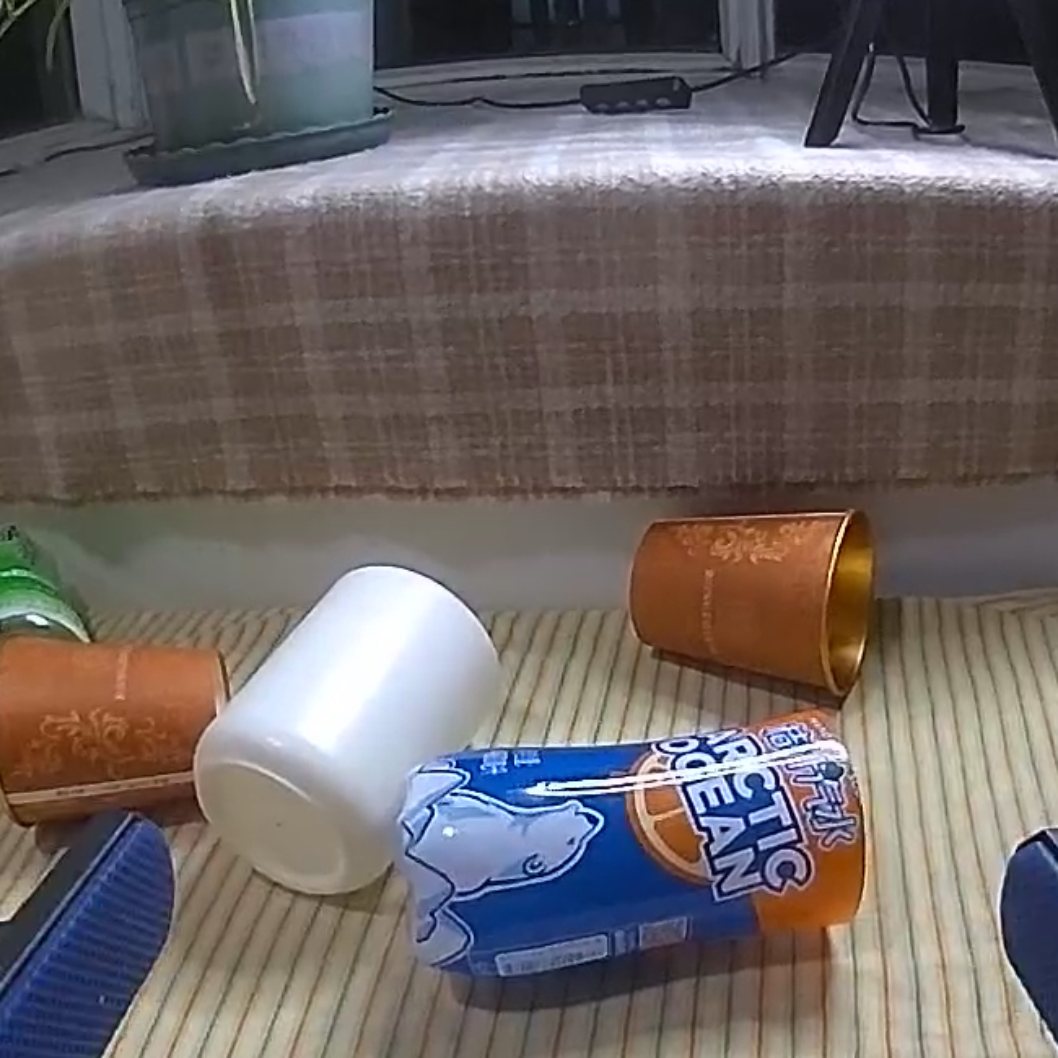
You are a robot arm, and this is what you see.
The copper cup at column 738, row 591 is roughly 6 cm across.
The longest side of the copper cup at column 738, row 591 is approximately 10 cm.
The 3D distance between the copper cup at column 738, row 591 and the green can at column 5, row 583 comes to 30 cm.
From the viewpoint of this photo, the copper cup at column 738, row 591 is 37 cm away.
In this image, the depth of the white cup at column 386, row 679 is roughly 31 cm.
